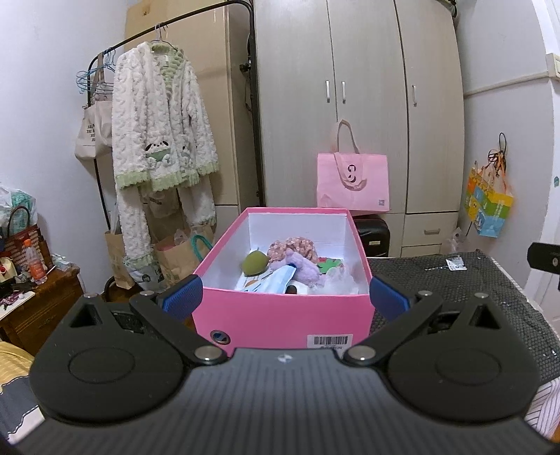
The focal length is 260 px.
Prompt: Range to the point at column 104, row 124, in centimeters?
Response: It's about 99.4 cm away.

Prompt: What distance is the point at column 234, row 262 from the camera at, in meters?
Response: Estimated at 0.441 m.

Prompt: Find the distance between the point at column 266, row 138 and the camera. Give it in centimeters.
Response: The point at column 266, row 138 sits about 117.3 cm away.

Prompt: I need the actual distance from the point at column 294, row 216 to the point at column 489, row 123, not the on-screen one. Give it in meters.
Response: Around 1.072 m, point to point.

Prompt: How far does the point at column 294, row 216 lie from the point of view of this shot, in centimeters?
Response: The camera is 51.9 cm from the point at column 294, row 216.

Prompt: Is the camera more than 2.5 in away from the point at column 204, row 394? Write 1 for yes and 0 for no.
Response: 0

